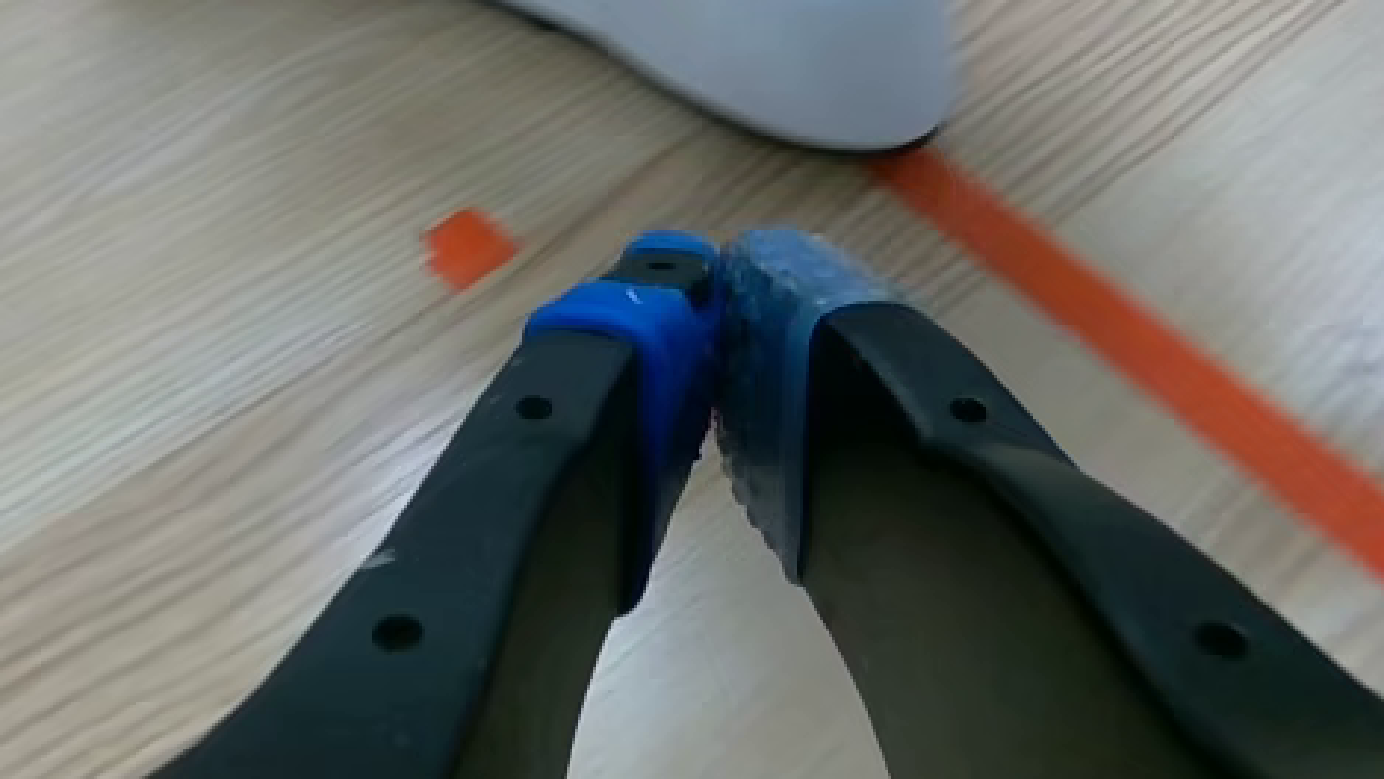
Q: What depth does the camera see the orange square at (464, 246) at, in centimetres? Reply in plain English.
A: Measured from the camera, the orange square at (464, 246) is 27.5 cm away.
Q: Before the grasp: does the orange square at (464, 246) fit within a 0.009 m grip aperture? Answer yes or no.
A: No.
